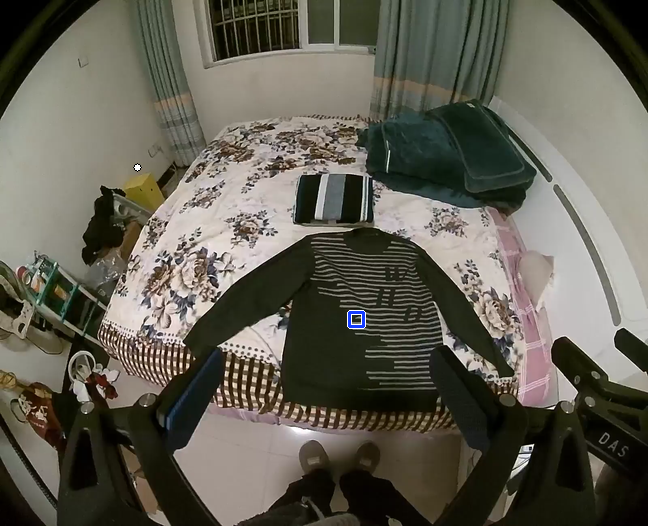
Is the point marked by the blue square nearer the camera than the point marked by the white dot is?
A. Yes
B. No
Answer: A. Yes
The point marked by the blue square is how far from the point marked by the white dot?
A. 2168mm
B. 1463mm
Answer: A. 2168mm
